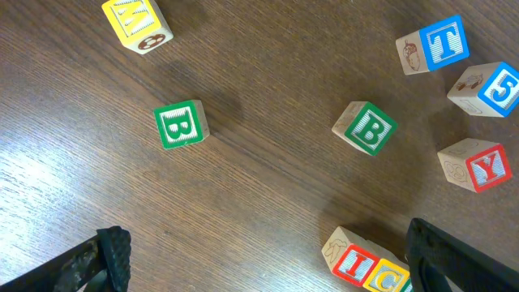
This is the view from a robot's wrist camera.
Q1. Which way should I jog the tool to line it up with the wooden cube at (473, 161), left or right?
A1. right

Q2. Using the camera on my hand, how far up or down is the yellow block at (386, 280) from where I point? I need it in cm. Roughly is fine.
A2. 12 centimetres down

Q3. What's the along-axis gap between the gripper tips and the yellow block at (386, 280)? I need it in cm. Roughly is fine.
A3. ~7 centimetres

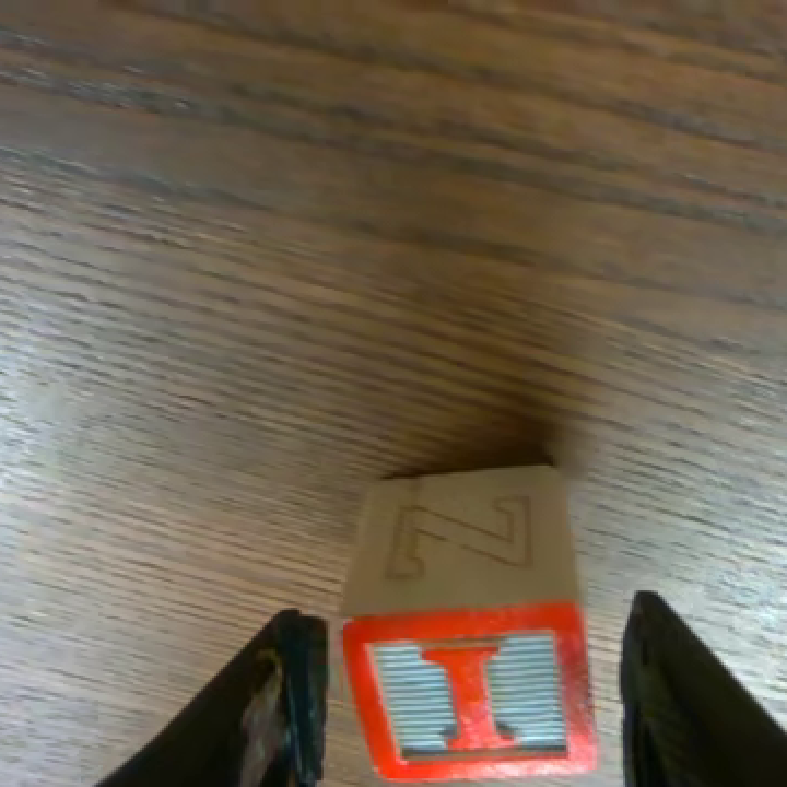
Q4. Using the camera on my hand, how far up or down is the red-faced cube at (464, 624) from where I point? I need it in cm. Roughly is fine.
A4. 1 centimetre up

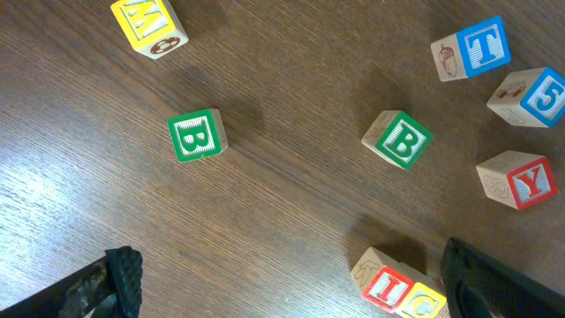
Q5. Using the camera on my hand, how far up or down is the yellow block at (425, 301) from where I point? I need it in cm. Roughly is fine.
A5. 12 centimetres down

